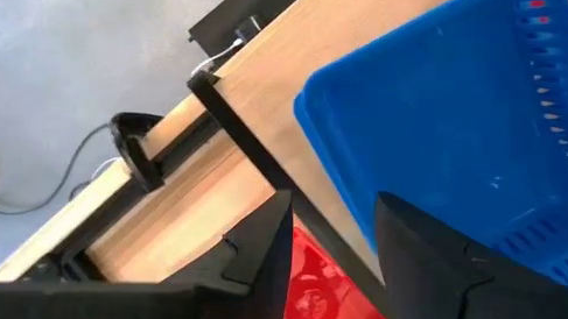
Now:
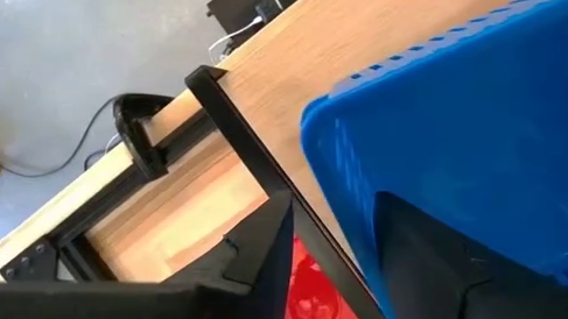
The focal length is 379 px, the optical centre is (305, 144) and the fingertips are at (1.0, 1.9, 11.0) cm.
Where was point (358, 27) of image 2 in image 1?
[334, 32]
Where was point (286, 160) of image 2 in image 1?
[280, 152]
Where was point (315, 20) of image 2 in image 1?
[295, 28]
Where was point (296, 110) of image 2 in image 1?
[286, 106]
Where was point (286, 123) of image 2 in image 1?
[277, 120]
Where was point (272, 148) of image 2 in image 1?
[268, 144]
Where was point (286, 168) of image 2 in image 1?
[280, 159]
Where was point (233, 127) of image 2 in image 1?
[232, 121]
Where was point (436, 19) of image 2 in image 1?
[400, 20]
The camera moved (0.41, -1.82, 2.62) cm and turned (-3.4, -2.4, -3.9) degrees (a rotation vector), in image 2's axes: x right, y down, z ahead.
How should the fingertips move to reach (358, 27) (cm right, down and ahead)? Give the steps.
Match in image 1: (334, 32)
Lens distortion: small
With the camera's turn undone = (334, 32) rotated by (3.4, 2.4, 3.9) degrees = (359, 9)
Disparity in y = 9 - 27 = -18 px
Pixels from centre = 9 - 144 = -135 px
Depth = (focal length * move down - pixels from centre * move ahead) / disparity = (379 * (-1.82) - (-135) * 2.62) / (-18) = (-689.78 - (-353.7)) / (-18) = -336.08 / (-18) = 18.7 cm
Right of the camera = (x - centre x) * depth / focal length = (358 - 305) * 18.7 / 379 = 2.6 cm
Down from the camera = (y - centre y) * depth / focal length = (27 - 144) * 18.7 / 379 = -5.8 cm
From the fingertips = (right, down, depth) - fingertips = (2.6, -5.8, 18.7) - (1.0, 1.9, 11.0) = (1.6, -7.7, 7.7) cm
Between the fingers? no
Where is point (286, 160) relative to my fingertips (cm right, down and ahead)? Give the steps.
Match in image 1: (280, 152)
Lens distortion: small
With the camera's turn undone = (280, 152) rotated by (3.4, 2.4, 3.9) degrees = (296, 128)
Disparity in y = 128 - 160 = -32 px
Pixels from centre = 128 - 144 = -16 px
Depth = (focal length * move down - pixels from centre * move ahead) / disparity = (379 * (-1.82) - (-16) * 2.62) / (-32) = (-689.78 - (-41.92)) / (-32) = -647.86 / (-32) = 20.2 cm
Right of the camera = (x - centre x) * depth / focal length = (286 - 305) * 20.2 / 379 = -1.0 cm
Down from the camera = (y - centre y) * depth / focal length = (160 - 144) * 20.2 / 379 = 0.9 cm
From the fingertips = (right, down, depth) - fingertips = (-1.0, 0.9, 20.2) - (1.0, 1.9, 11.0) = (-2.0, -1.0, 9.2) cm
Between the fingers? no
